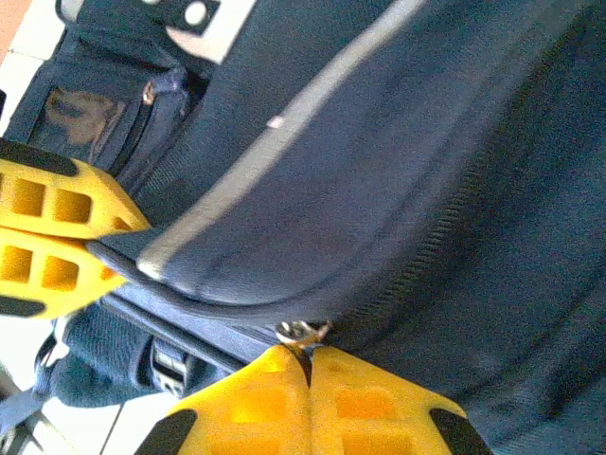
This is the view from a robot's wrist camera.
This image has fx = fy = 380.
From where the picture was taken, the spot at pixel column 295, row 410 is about 6.3 centimetres away.
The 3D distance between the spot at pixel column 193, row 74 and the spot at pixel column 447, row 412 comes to 19.9 centimetres.
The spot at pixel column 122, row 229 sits 12.9 centimetres from the camera.
